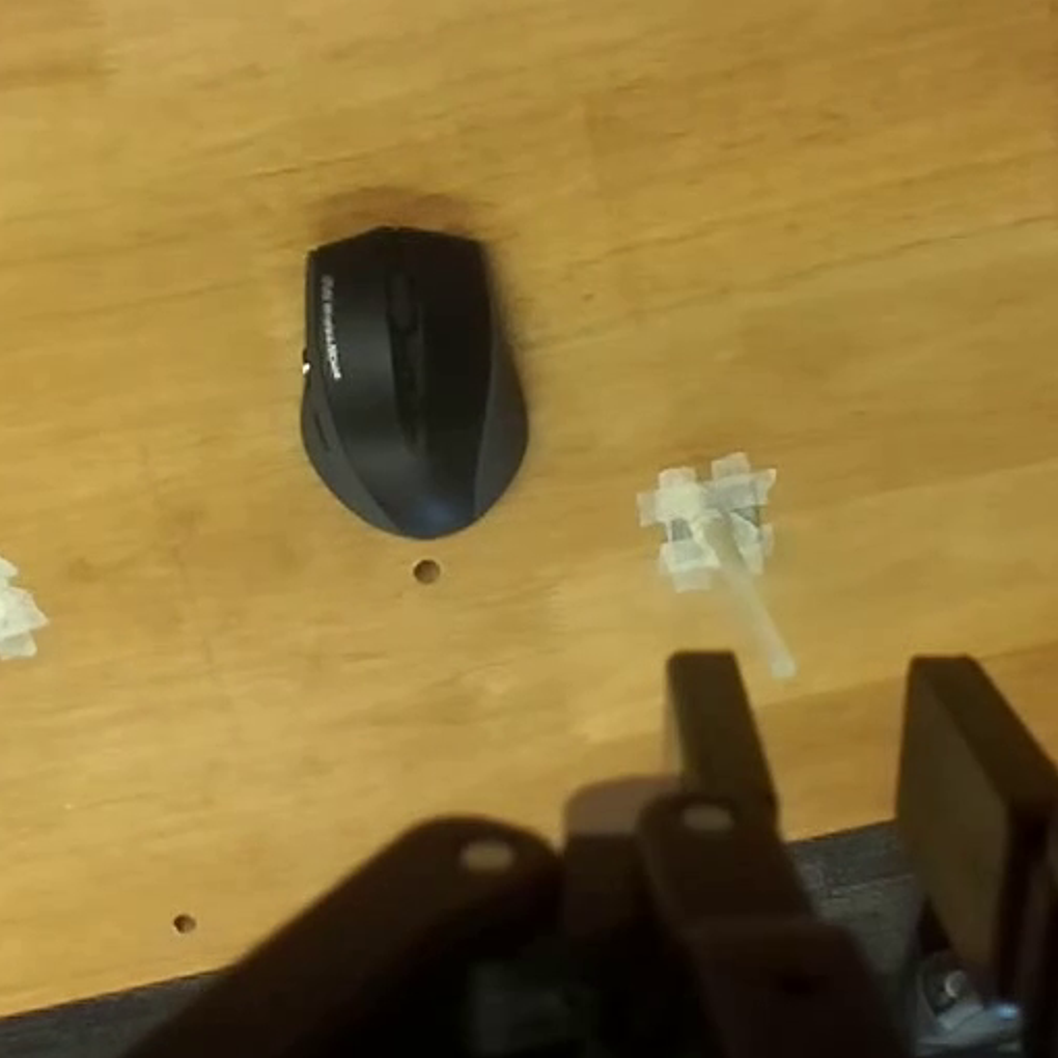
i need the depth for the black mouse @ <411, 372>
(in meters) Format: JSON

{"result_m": 0.455}

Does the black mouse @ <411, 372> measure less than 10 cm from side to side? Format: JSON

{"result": true}

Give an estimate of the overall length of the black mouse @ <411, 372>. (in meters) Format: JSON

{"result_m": 0.095}

